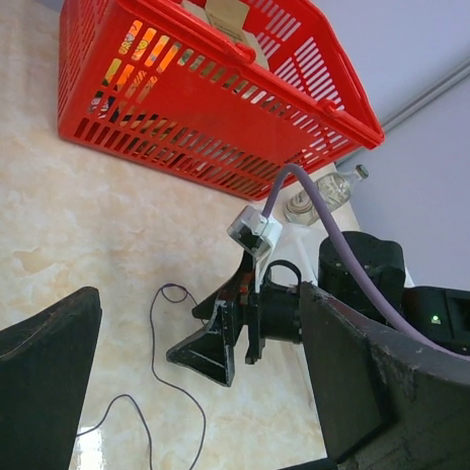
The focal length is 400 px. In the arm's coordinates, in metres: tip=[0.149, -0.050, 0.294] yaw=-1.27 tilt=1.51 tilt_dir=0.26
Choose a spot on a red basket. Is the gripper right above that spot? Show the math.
Red basket: pixel (186, 106)
Going straight down, the gripper lands at: (2, 422)
Gap right in the picture ≈ 0.082 m
Gap up in the picture ≈ 0.346 m
Picture right, in the arm's axes = (cos(yaw), sin(yaw)) = (cos(-1.27), sin(-1.27)) = (0.296, -0.955)
Picture up, in the arm's axes = (-sin(yaw), cos(yaw)) = (0.955, 0.296)
Move = gap right × picture right + gap up × picture up = 0.082 × (0.296, -0.955) + 0.346 × (0.955, 0.296) = (0.355, 0.024) m
Target = tip + move = (0.149, -0.050) + (0.355, 0.024) = (0.504, -0.026) m
Distance to move = √(0.355² + 0.024²) = 0.356 m
Lined up (within 0.02 m)? 0.356 ≥ 0.02, so no
